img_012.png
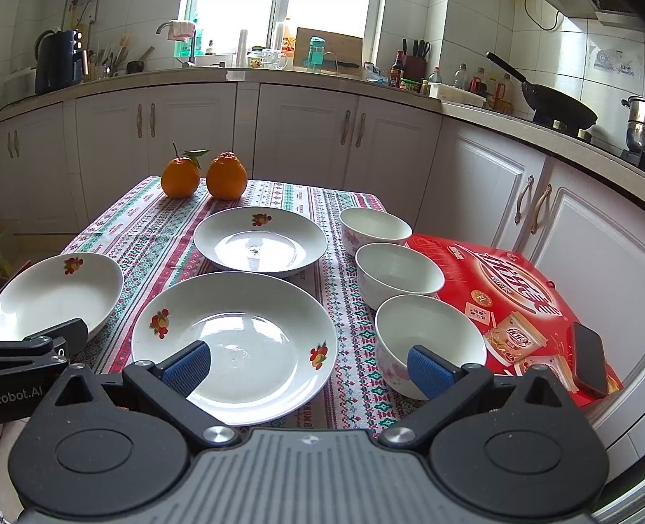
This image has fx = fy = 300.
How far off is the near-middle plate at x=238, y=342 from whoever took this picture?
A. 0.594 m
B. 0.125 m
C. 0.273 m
C. 0.273 m
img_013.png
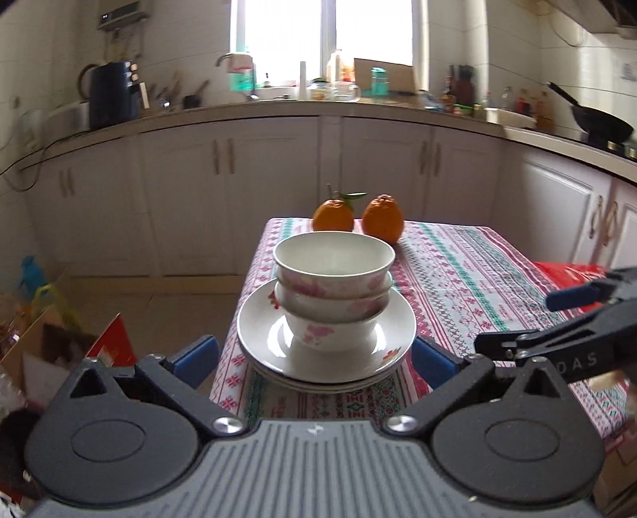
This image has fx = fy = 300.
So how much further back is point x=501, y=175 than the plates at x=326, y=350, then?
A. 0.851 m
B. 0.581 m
A. 0.851 m
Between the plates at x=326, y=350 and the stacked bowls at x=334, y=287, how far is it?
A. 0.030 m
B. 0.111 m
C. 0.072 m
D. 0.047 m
C. 0.072 m
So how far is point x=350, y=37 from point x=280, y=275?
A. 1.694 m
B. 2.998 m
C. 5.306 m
A. 1.694 m
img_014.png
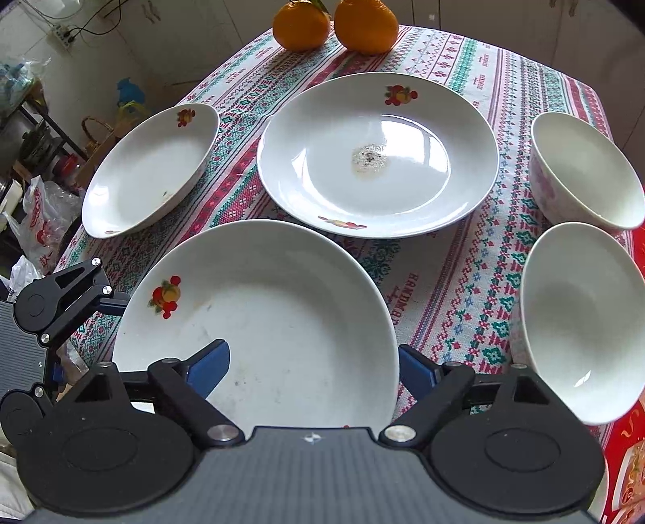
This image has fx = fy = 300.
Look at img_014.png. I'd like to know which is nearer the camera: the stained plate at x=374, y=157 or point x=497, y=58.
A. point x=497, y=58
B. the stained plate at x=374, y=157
B. the stained plate at x=374, y=157
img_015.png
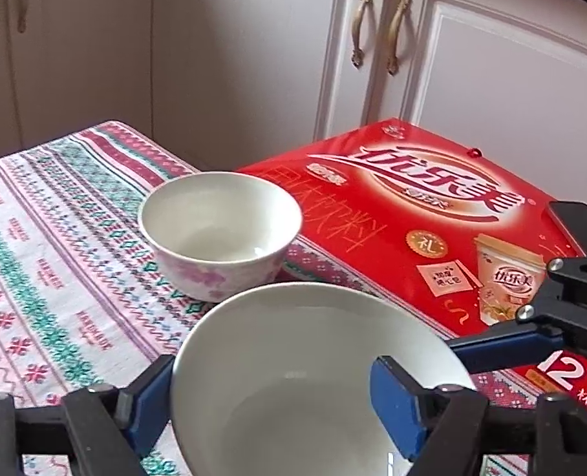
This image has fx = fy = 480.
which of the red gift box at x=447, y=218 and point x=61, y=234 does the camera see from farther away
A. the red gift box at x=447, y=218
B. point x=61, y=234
A. the red gift box at x=447, y=218
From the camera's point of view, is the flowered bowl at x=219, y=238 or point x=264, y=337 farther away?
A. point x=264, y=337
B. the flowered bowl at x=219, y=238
B. the flowered bowl at x=219, y=238
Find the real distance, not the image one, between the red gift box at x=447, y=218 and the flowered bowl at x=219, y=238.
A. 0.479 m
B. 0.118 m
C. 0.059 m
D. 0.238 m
D. 0.238 m
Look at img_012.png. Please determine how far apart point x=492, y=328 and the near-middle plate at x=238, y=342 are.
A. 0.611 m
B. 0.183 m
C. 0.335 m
C. 0.335 m
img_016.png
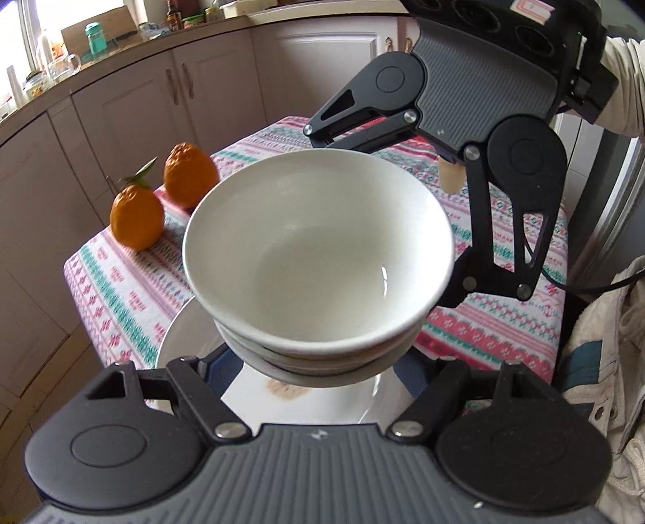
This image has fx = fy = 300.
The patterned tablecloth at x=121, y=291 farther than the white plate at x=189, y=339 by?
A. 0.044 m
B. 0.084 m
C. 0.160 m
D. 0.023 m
B. 0.084 m
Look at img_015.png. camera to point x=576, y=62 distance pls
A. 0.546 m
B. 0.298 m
A. 0.546 m
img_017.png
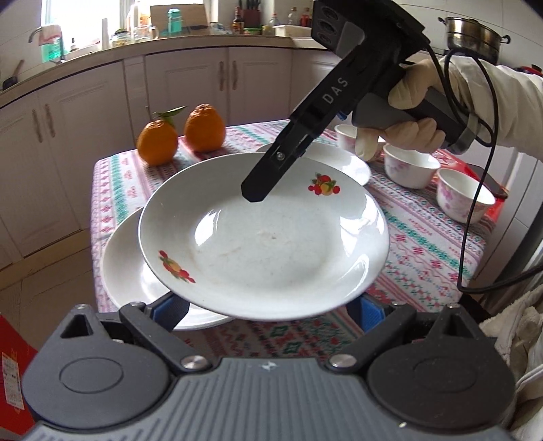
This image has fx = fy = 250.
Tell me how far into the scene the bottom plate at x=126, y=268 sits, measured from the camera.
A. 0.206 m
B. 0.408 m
A. 0.206 m
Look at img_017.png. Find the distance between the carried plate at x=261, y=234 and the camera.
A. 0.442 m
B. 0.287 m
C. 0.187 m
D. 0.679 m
C. 0.187 m
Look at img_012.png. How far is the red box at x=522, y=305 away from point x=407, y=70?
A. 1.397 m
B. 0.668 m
A. 1.397 m
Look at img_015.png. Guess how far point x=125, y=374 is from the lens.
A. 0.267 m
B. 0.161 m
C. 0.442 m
A. 0.267 m
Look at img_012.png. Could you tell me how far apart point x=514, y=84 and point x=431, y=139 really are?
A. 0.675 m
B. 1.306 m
A. 0.675 m
